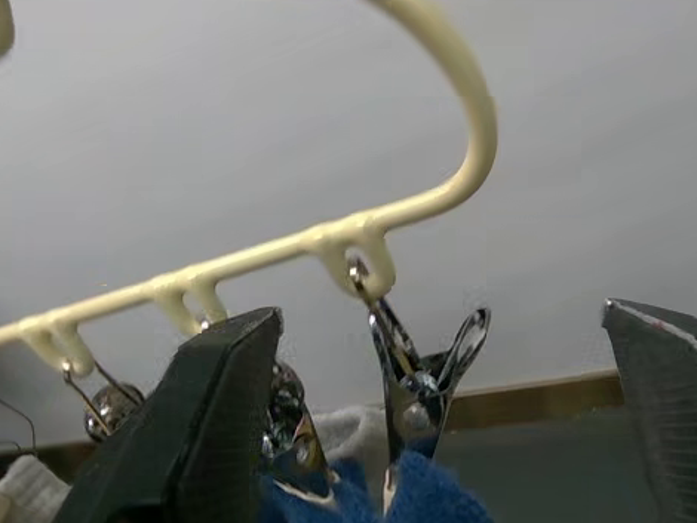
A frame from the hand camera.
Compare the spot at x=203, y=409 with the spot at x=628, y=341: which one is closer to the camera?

The spot at x=203, y=409

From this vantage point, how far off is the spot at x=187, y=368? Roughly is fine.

8 cm

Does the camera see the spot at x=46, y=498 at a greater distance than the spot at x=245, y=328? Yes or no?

Yes

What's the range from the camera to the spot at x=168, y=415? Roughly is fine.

7 cm

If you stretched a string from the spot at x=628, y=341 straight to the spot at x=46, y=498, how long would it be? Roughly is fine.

18 cm

